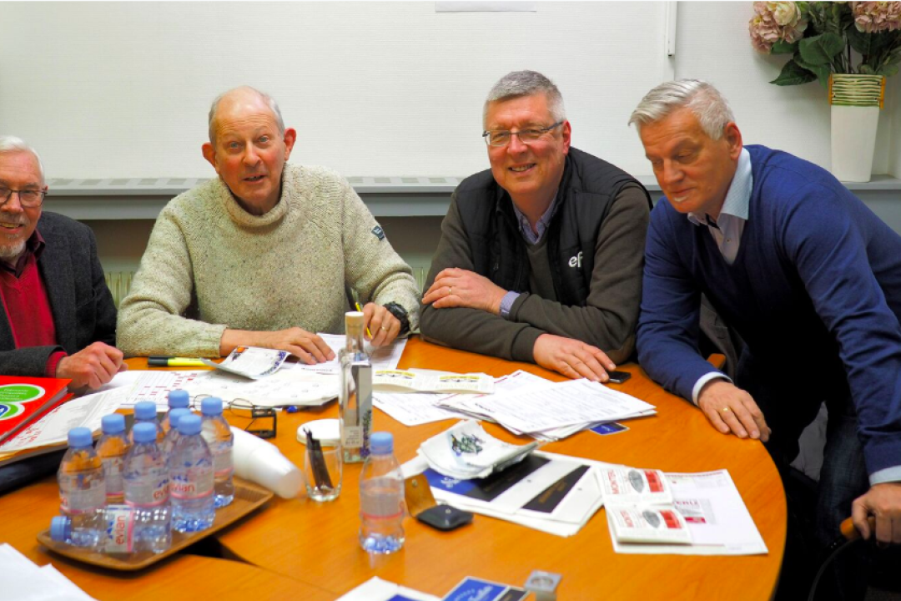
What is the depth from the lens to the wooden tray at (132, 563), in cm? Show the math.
Opposite edges: (52, 553), (274, 494)
Actual size across the view ~ 33.1 cm
Apparent size = sqrt((274 - 52)**2 + (553 - 494)**2) = 230 px
Focal length ~ 910 px
Depth = focal length * actual size / apparent size = 910 * 33.1 / 230 = 131.0 cm
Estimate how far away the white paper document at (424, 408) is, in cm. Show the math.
Opposite edges: (381, 411), (462, 414)
Actual size across the view ~ 16.9 cm
Apparent size = sqrt((462 - 381)**2 + (414 - 411)**2) = 81 px
Depth = focal length * actual size / apparent size = 910 * 16.9 / 81 = 189.9 cm
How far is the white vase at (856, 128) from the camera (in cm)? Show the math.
Opposite edges: (856, 73), (856, 183)
Actual size across the view ~ 39.7 cm
Apparent size = 183 - 73 = 110 px
Depth = focal length * actual size / apparent size = 910 * 39.7 / 110 = 328.4 cm
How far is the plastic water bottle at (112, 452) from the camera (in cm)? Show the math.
Opposite edges: (116, 413), (107, 503)
Actual size across the view ~ 13.3 cm
Apparent size = sqrt((116 - 107)**2 + (503 - 413)**2) = 90 px
Depth = focal length * actual size / apparent size = 910 * 13.3 / 90 = 134.5 cm
